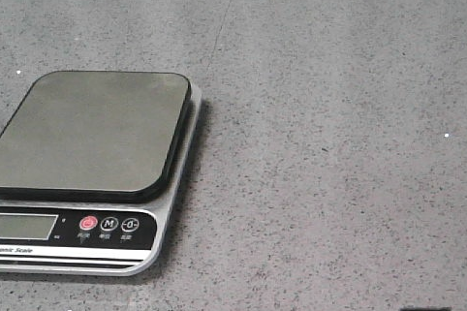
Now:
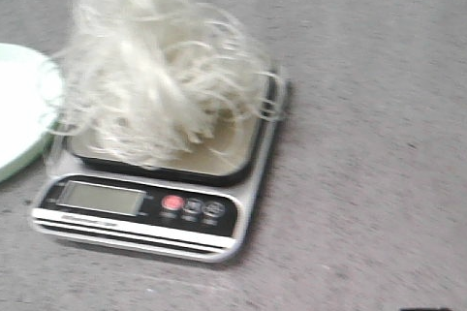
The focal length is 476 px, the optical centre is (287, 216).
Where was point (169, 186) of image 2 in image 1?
[83, 207]
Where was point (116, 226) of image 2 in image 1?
[31, 251]
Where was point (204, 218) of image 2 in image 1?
[121, 234]
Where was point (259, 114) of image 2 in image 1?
[175, 132]
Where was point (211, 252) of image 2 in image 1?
[128, 266]
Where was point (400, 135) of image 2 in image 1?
[314, 141]
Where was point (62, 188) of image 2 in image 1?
out of view
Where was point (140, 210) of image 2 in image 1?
[56, 234]
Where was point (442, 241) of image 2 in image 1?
[356, 235]
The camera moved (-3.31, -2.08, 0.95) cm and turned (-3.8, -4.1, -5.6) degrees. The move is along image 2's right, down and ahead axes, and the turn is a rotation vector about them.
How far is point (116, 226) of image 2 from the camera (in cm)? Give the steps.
Match in image 1: (31, 251)
Lens distortion: small
With the camera's turn undone = (31, 251) rotated by (3.8, 4.1, 5.6) degrees = (73, 196)
Parallax in x = 73 - 116 = -43 px
Pixels from centre = 73 - 287 = -214 px
Depth = (focal length · move right - pixels from centre · move ahead) / parallax = (476 · (-3.31) - (-214) · 0.95) / (-43) = (-1575.56 - (-203.3)) / (-43) = -1372.26 / (-43) = 31.9 cm
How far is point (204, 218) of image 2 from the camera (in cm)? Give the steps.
Match in image 1: (121, 234)
Lens distortion: small
With the camera's turn undone = (121, 234) rotated by (3.8, 4.1, 5.6) degrees = (159, 188)
Parallax in x = 159 - 204 = -45 px
Pixels from centre = 159 - 287 = -128 px
Depth = (focal length · move right - pixels from centre · move ahead) / parallax = (476 · (-3.31) - (-128) · 0.95) / (-45) = (-1575.56 - (-121.6)) / (-45) = -1453.96 / (-45) = 32.3 cm
